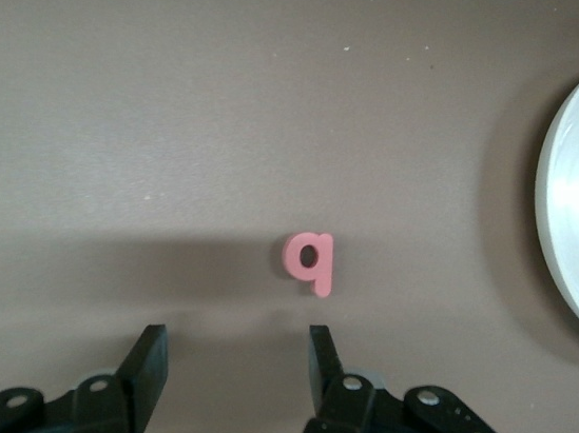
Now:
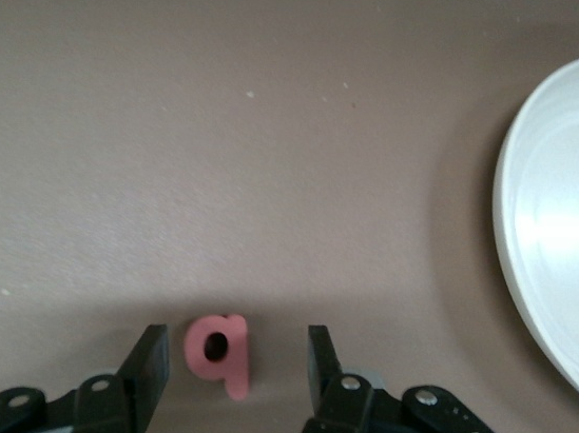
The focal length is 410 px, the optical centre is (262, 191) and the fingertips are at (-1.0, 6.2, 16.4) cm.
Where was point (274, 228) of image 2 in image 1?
[356, 167]
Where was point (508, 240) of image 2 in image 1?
[549, 214]
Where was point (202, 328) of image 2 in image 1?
[298, 241]
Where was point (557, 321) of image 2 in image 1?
out of view
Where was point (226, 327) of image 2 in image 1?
[317, 241]
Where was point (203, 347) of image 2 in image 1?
[299, 255]
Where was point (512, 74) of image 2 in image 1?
[573, 50]
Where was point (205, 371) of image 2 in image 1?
[299, 273]
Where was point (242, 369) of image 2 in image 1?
[328, 273]
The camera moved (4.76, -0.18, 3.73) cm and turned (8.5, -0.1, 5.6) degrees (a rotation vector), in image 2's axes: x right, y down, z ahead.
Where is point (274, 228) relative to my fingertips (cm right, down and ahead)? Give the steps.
Same point in image 1: (356, 167)
Lens distortion: small
Corrected for the turn = (356, 167) rotated by (-8.5, 0.1, -5.6) degrees = (357, 219)
Shift in x = 357 − 274 = 83 px
Pixels from centre = 357 − 262 = 95 px
Depth = (focal length × move right − pixels from centre × move ahead) ÷ shift = (410 × 4.76 − 95 × 3.73) ÷ 83 = (1951.6 − 354.35) ÷ 83 = 1597.25 ÷ 83 = 19.2 cm
Right of the camera = (x − centre x) × depth ÷ focal length = (274 − 262) × 19.2 ÷ 410 = 0.6 cm
Down from the camera = (y − centre y) × depth ÷ focal length = (228 − 191) × 19.2 ÷ 410 = 1.7 cm
Offset = (right, down, depth) − fingertips = (0.6, 1.7, 19.2) − (-1.0, 6.2, 16.4) = (1.6, -4.5, 2.8) cm
Would the fingertips close on that exact spot? no
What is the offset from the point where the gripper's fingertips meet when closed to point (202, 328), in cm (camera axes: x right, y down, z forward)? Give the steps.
Same point in image 1: (298, 241)
Lens distortion: small
Corrected for the turn = (298, 241) rotated by (-8.5, 0.1, -5.6) degrees = (308, 300)
Shift in x = 308 − 202 = 106 px
Pixels from centre = 308 − 262 = 46 px
Depth = (focal length × move right − pixels from centre × move ahead) ÷ shift = (410 × 4.76 − 46 × 3.73) ÷ 106 = (1951.6 − 171.58) ÷ 106 = 1780.02 ÷ 106 = 16.8 cm
Right of the camera = (x − centre x) × depth ÷ focal length = (202 − 262) × 16.8 ÷ 410 = -2.5 cm
Down from the camera = (y − centre y) × depth ÷ focal length = (328 − 191) × 16.8 ÷ 410 = 5.6 cm
Offset = (right, down, depth) − fingertips = (-2.5, 5.6, 16.8) − (-1.0, 6.2, 16.4) = (-1.5, -0.6, 0.4) cm
Would the fingertips close on that exact spot? yes
